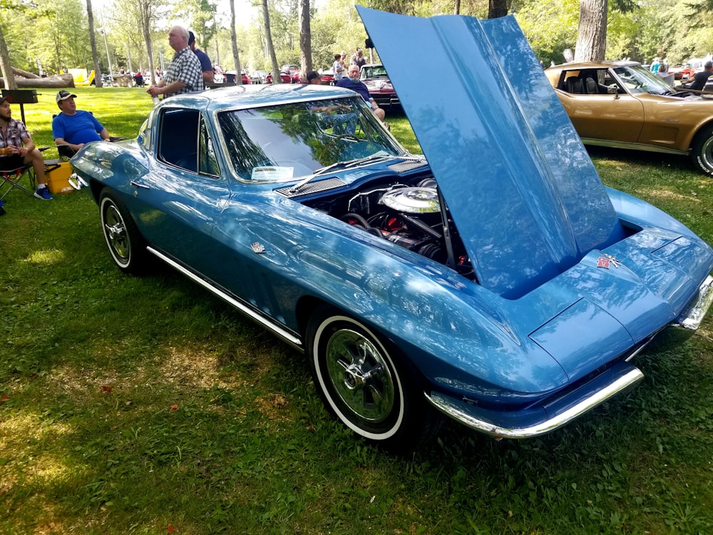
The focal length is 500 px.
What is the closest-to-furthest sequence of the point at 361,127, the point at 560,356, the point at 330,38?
the point at 560,356 → the point at 361,127 → the point at 330,38

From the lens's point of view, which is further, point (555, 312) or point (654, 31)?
point (654, 31)

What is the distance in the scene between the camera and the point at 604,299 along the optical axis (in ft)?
6.81

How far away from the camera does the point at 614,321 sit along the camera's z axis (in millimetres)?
1973

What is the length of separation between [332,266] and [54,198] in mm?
5645

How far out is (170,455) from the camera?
2.45 meters

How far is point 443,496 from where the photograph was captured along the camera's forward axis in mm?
2158

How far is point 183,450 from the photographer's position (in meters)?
2.48

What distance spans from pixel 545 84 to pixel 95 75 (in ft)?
113

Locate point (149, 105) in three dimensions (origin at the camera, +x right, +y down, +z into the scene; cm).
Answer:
(-686, -535, 1652)

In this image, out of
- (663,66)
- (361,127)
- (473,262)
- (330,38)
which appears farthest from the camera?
(330,38)

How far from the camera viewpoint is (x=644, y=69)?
8.09 metres

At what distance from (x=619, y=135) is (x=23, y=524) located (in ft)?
27.8

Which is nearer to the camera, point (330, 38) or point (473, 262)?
point (473, 262)

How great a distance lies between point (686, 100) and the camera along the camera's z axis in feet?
23.1

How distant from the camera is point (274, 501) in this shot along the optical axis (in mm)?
2174

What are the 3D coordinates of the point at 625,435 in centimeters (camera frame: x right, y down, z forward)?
(130, 81, 241)

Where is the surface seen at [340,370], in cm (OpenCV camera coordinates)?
(-8, 50, 244)

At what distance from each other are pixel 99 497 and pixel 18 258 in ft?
11.2

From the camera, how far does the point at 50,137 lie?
1009cm

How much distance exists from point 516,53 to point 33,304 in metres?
3.94

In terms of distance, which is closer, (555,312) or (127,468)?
(555,312)

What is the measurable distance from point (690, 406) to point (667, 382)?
18 centimetres
